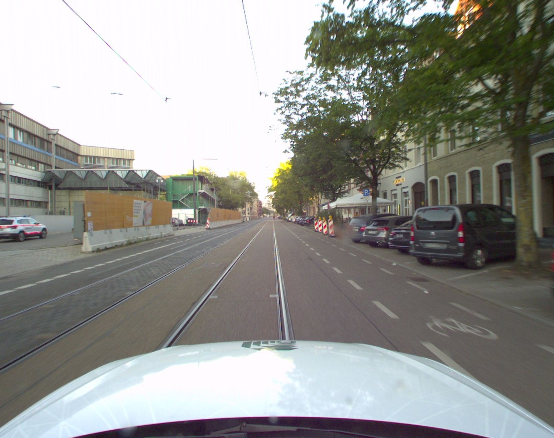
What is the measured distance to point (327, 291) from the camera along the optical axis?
681 cm

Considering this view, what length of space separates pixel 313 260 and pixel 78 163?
66.5m

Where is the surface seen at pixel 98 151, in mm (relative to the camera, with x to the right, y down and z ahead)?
(-35938, -13423, 65381)

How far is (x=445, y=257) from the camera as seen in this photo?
9194 millimetres

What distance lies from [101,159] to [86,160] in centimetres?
284

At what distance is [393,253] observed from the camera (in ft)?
43.4

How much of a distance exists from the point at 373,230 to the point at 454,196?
8.47 metres

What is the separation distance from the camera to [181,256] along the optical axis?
43.6 feet

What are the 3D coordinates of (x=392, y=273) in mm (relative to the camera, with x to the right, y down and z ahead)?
(3124, 1463, 9167)

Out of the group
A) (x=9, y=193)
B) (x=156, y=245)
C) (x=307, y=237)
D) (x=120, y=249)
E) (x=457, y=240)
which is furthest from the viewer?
(x=9, y=193)

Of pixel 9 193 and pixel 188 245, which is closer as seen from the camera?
pixel 188 245

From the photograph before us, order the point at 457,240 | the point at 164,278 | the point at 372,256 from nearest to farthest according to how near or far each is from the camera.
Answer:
the point at 164,278 → the point at 457,240 → the point at 372,256

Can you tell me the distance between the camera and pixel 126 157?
68.9m

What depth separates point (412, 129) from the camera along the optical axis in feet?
36.1

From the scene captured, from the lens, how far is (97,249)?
16.7m

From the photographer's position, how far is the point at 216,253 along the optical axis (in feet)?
45.9

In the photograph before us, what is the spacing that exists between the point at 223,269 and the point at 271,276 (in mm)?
1999

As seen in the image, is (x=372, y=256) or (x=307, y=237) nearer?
(x=372, y=256)

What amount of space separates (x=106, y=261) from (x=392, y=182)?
79.9 ft

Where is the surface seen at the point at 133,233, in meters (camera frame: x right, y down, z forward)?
(-9.42, 0.96, 21.45)

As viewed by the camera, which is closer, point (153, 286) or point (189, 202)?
point (153, 286)

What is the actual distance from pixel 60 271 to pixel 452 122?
12.4 meters

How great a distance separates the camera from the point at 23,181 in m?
45.6
